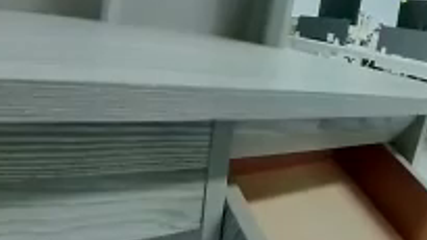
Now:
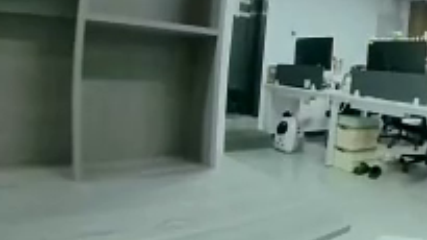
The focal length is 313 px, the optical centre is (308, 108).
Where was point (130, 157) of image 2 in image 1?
[174, 29]
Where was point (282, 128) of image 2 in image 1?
hidden
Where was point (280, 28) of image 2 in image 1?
out of view
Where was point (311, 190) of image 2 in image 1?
hidden
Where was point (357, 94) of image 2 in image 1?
[383, 52]
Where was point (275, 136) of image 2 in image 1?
hidden
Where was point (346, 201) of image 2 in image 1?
hidden
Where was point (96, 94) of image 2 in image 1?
out of view
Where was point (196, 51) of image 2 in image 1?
out of view
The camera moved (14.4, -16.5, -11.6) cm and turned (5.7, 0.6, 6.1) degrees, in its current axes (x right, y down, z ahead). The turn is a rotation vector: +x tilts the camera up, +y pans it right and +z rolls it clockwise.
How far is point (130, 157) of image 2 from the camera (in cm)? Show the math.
Match in image 1: (174, 29)
Lens distortion: too large to triangulate
Depth ≈ 62.3 cm
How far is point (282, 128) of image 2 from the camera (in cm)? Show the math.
Match in image 1: hidden, so can't triangulate
Depth ≈ 367.8 cm
